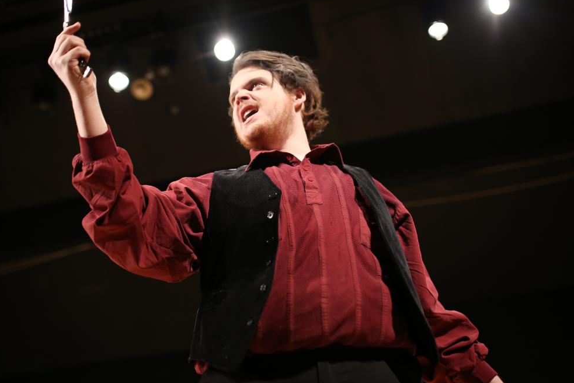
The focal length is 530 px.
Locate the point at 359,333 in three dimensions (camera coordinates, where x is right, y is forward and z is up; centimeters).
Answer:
(15, 107, -29)

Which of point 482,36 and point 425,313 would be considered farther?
point 482,36

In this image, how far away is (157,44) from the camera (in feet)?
9.94

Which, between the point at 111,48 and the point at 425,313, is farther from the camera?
the point at 111,48

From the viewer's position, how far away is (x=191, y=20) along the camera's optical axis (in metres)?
3.00

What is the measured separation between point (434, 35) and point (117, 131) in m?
2.03

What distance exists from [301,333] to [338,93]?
94.1 inches

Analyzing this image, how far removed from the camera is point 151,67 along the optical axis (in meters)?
3.05

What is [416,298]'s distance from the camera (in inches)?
46.7

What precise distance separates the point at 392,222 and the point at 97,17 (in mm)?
2458

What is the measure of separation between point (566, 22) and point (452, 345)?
2.51m

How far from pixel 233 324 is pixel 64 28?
70 centimetres

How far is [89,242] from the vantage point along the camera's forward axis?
3516mm

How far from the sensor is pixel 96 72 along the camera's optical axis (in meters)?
3.30

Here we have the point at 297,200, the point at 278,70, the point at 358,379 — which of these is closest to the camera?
the point at 358,379

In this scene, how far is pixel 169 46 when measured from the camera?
3041 mm

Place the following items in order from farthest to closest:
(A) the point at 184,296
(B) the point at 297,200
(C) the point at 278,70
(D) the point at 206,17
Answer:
(A) the point at 184,296, (D) the point at 206,17, (C) the point at 278,70, (B) the point at 297,200

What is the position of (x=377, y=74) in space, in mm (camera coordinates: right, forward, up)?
(548, 3198, 710)

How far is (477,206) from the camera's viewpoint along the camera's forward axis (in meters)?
3.45

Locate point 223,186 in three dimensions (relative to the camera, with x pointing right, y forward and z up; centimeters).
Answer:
(-16, 132, 1)

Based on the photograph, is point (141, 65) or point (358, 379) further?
point (141, 65)

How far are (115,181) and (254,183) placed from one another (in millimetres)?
393

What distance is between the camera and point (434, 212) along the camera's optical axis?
3474mm
